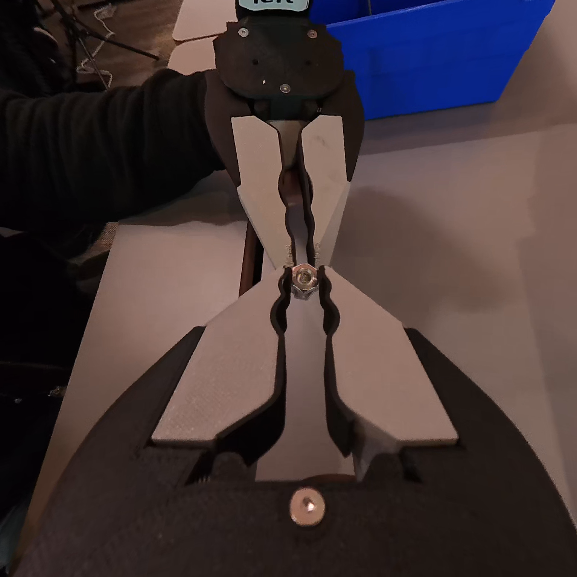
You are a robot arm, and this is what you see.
Depth reading at the nut at pixel (304, 281)? Reply in plain English.
Roughly 15.4 cm.
Determine the distance from the blue bin at pixel (453, 54) to the spot at pixel (430, 389). Reply in plain English.
Around 32.8 cm, point to point.
How far back from the lens is the spot at pixel (454, 129)? Reply in plain English.
It's 31.4 cm away.
I wonder if the spot at pixel (522, 20) is further away from the camera than the spot at pixel (312, 231). Return a boolean.
True
Give me the depth of the spot at pixel (338, 457). Reply in plain English.
It's 21.6 cm away.
